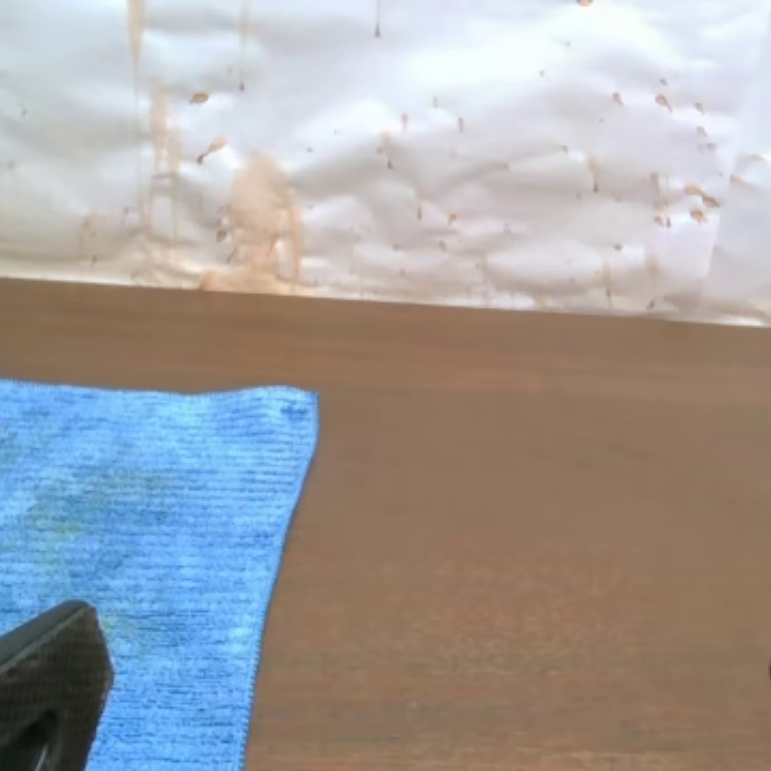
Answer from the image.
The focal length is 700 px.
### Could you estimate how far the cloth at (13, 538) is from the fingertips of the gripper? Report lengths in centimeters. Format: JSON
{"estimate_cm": 31.2}

